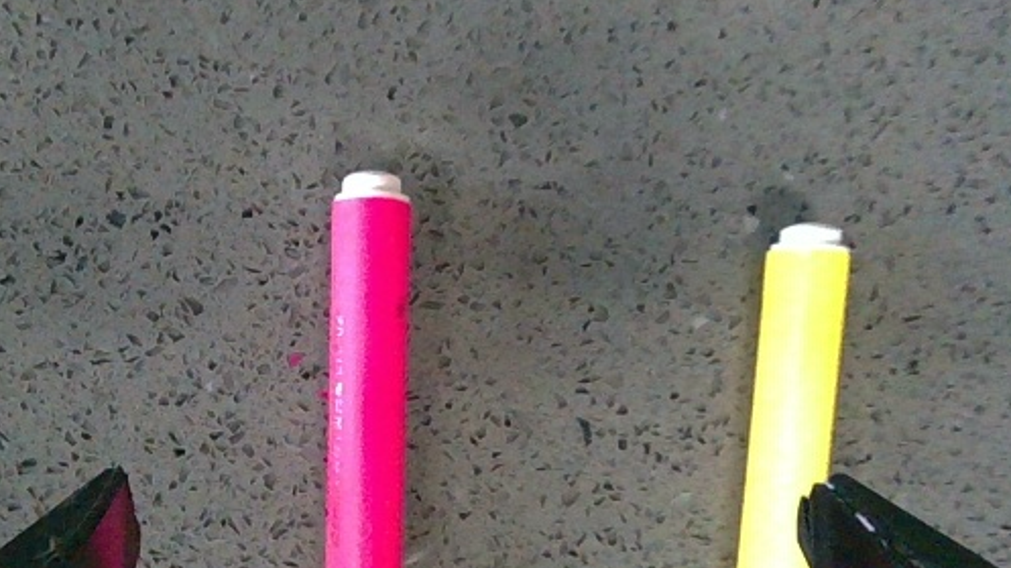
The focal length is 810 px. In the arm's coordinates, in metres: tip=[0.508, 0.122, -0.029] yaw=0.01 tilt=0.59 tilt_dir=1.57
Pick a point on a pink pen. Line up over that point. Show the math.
Pink pen: pixel (373, 212)
Where the gripper would land: (424, 446)
Offset right in the image ≈ -0.011 m
Offset up in the image ≈ 0.045 m
Image right, in the arm's axes = (cos(yaw), sin(yaw)) = (cos(0.01), sin(0.01)) = (1.000, 0.010)
Image up, in the arm's axes = (-sin(yaw), cos(yaw)) = (-0.010, 1.000)
Move = offset right · image right + offset up · image up = -0.011 · (1.000, 0.010) + 0.045 · (-0.010, 1.000) = (-0.011, 0.045) m
Target = tip + move = (0.508, 0.122) + (-0.011, 0.045) = (0.497, 0.167) m
Distance to move = √((-0.011)² + 0.045²) = 0.046 m
Already lined up (within 0.02 m)? 0.046 ≥ 0.02, so no
